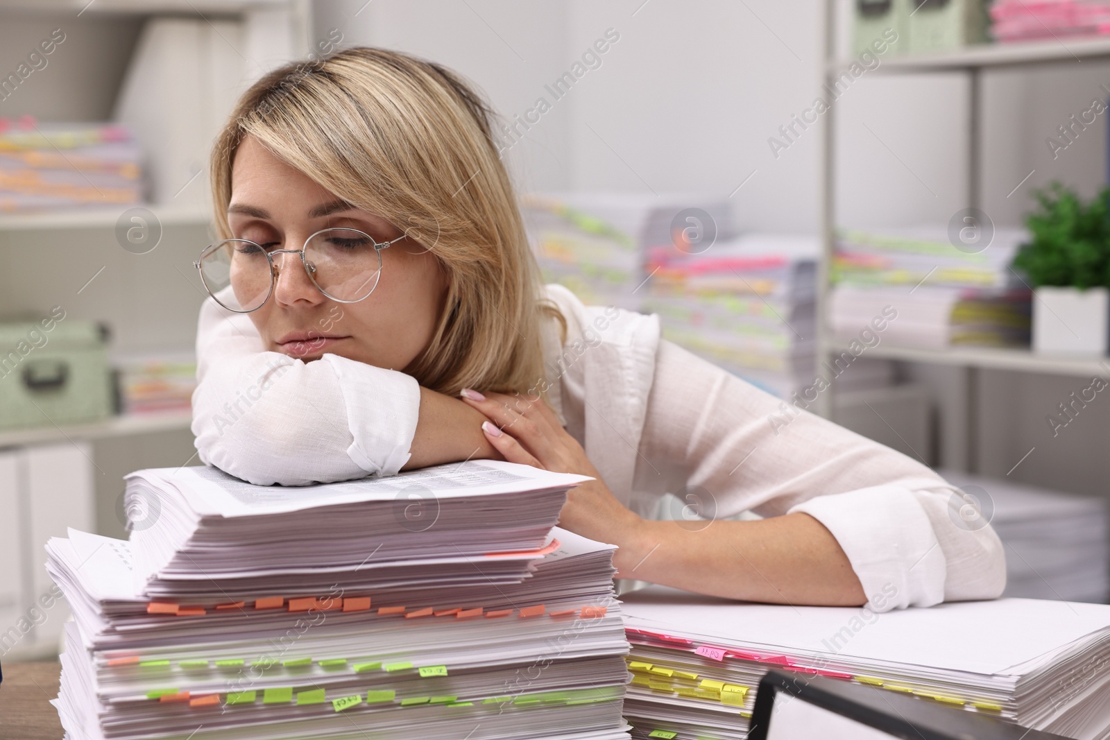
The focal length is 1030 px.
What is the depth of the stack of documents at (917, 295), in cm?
200.6
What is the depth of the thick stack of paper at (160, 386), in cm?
234.8
